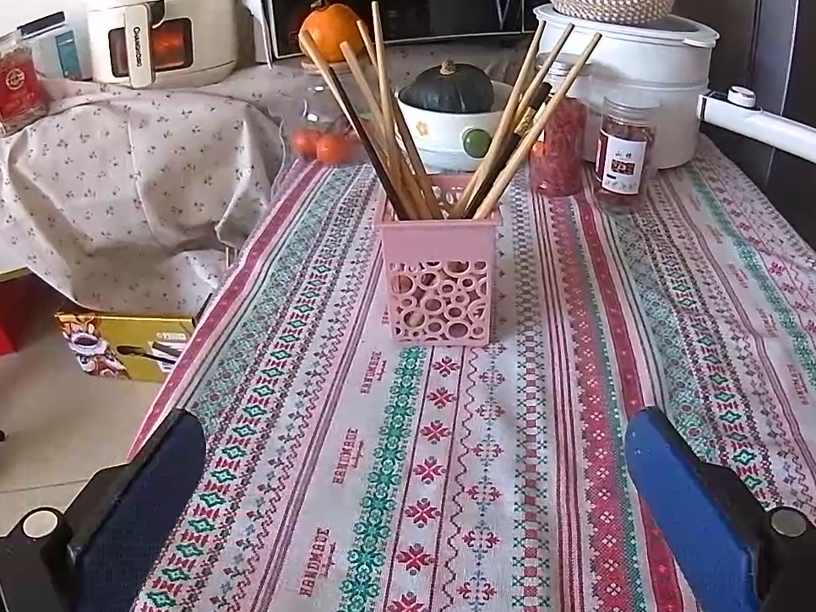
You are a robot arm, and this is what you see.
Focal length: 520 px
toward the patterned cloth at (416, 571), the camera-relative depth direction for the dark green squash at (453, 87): closer
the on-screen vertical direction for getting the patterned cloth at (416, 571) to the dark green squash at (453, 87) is up
